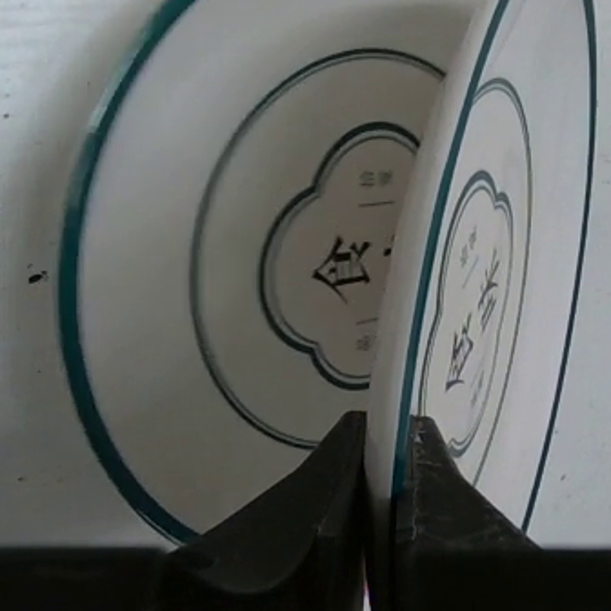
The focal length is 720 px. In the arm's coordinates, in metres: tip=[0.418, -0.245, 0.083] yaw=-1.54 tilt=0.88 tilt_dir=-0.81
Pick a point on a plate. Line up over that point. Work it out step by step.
Plate: at (255, 133)
Going straight down, the gripper lands at: (238, 353)
Offset right in the image ≈ 0.009 m
Offset up in the image ≈ 0.058 m
Image right, in the arm's axes = (cos(yaw), sin(yaw)) = (cos(-1.54), sin(-1.54)) = (0.031, -1.000)
Image up, in the arm's axes = (-sin(yaw), cos(yaw)) = (1.000, 0.031)
Move = offset right * image right + offset up * image up = 0.009 * (0.031, -1.000) + 0.058 * (1.000, 0.031) = (0.058, -0.007) m
New position = tip + move = (0.418, -0.245) + (0.058, -0.007) = (0.476, -0.252) m
Distance to move = sqrt(0.058^2 + (-0.007)^2) = 0.058 m
Already lined up (within 0.02 m)? 0.058 >= 0.02, so no
